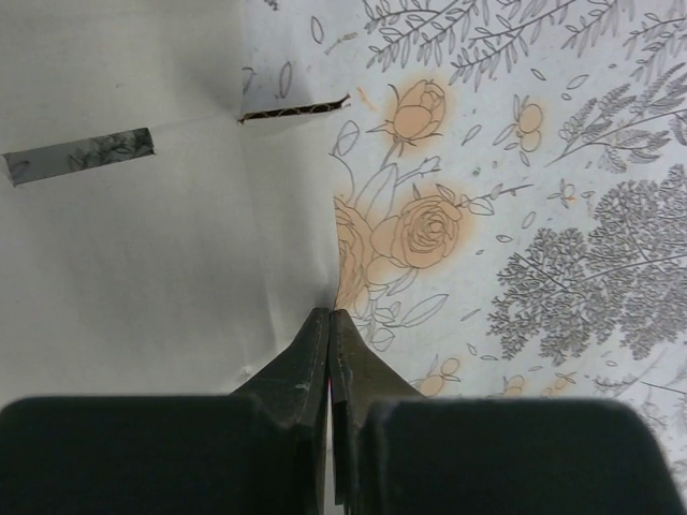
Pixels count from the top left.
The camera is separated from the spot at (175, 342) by 14 cm.
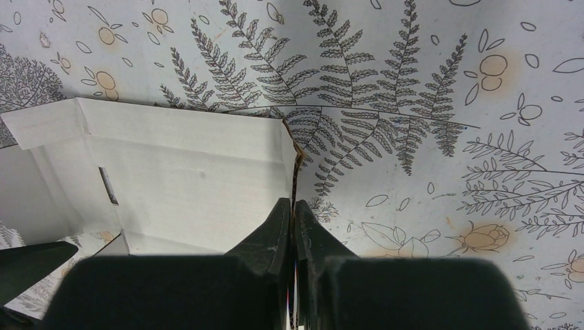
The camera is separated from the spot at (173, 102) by 15 cm.
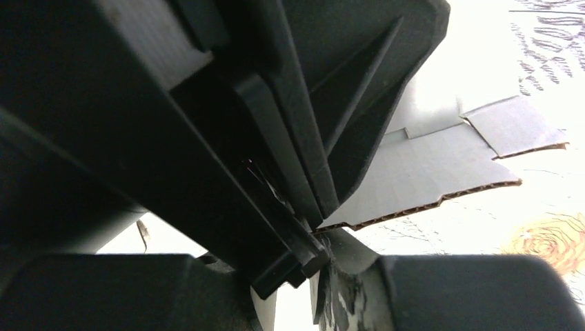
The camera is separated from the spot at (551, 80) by 12 cm.
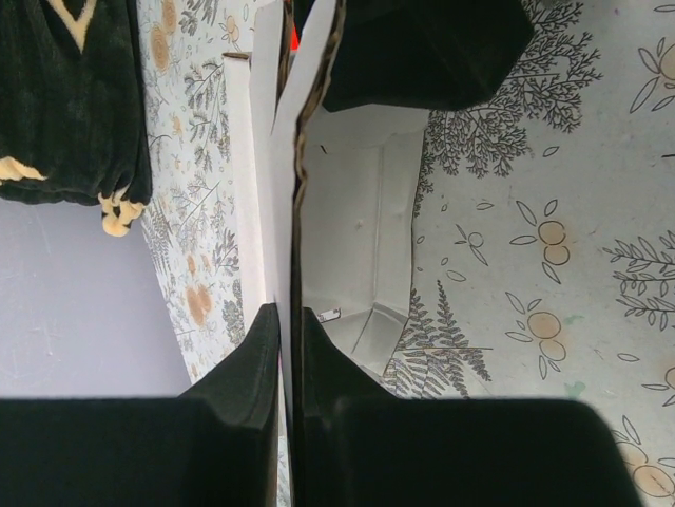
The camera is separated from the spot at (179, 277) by 52 cm.
